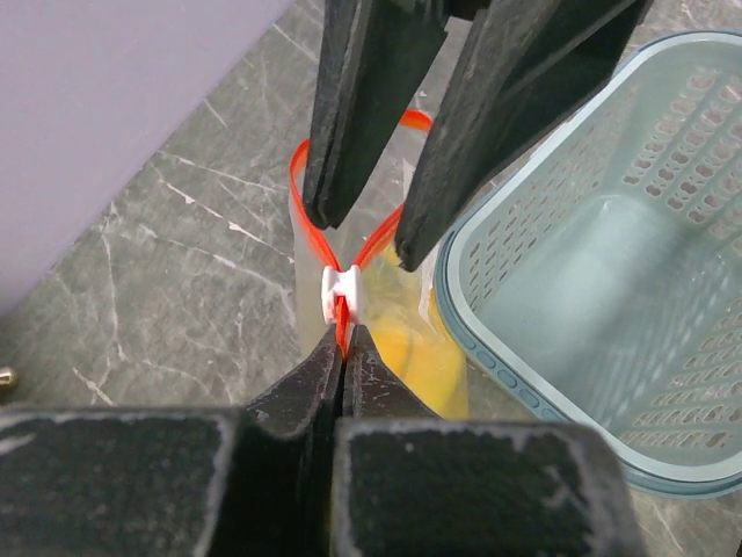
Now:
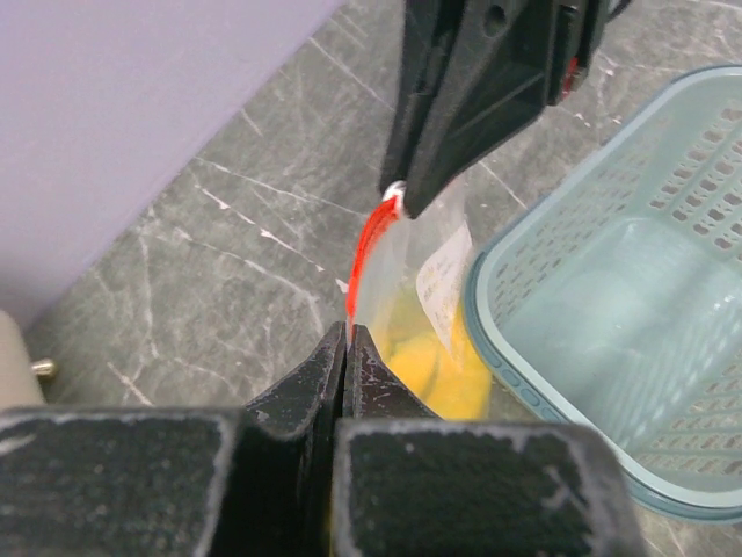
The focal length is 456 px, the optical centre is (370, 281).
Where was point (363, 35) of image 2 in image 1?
hidden
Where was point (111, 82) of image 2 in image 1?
[60, 72]
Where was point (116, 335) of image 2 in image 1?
[80, 340]
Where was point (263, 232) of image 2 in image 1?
[232, 225]
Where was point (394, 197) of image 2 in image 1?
moved
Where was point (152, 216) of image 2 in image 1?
[114, 214]
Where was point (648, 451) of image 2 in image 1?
[631, 430]
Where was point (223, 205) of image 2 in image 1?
[188, 200]
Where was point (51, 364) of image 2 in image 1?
[11, 373]
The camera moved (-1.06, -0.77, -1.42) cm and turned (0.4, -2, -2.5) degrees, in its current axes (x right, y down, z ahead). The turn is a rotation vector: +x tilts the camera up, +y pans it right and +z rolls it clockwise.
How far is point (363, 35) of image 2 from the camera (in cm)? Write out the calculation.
In image 1: hidden, so can't triangulate
Estimated depth ≈ 63.9 cm
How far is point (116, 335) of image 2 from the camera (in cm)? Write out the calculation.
In image 1: (80, 340)
Lens distortion: small
With the camera's turn undone = (80, 340) rotated by (-0.4, 2, 2.5) degrees = (99, 330)
Disparity in x = 99 - 116 = -17 px
Pixels from centre = 99 - 370 = -271 px
Depth = (focal length * move right - pixels from centre * move ahead) / disparity = (456 * (-1.06) - (-271) * (-1.42)) / (-17) = (-483.36 - 384.82) / (-17) = -868.18 / (-17) = 51.1 cm
